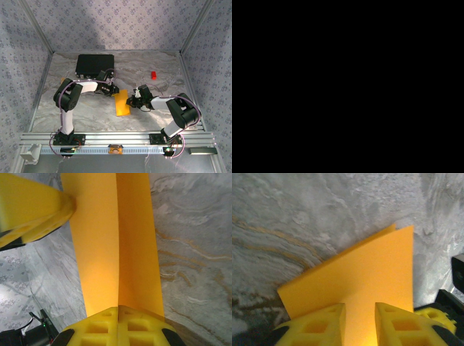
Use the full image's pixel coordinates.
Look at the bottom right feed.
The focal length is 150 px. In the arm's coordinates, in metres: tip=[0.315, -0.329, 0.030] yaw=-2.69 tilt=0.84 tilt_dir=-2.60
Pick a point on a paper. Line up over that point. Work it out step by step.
Paper: at (363, 273)
Where the gripper would land: (349, 304)
Gap right in the picture ≈ 0.012 m
Gap up in the picture ≈ 0.018 m
Picture right, in the arm's axes = (cos(yaw), sin(yaw)) = (cos(-2.69), sin(-2.69)) = (-0.900, -0.436)
Picture up, in the arm's axes = (-sin(yaw), cos(yaw)) = (0.436, -0.900)
Move = gap right × picture right + gap up × picture up = 0.012 × (-0.900, -0.436) + 0.018 × (0.436, -0.900) = (-0.003, -0.021) m
Target = tip + move = (0.315, -0.329) + (-0.003, -0.021) = (0.312, -0.350) m
Distance to move = √((-0.003)² + (-0.021)²) = 0.021 m
Already lined up (within 0.02 m)? 0.021 ≥ 0.02, so no
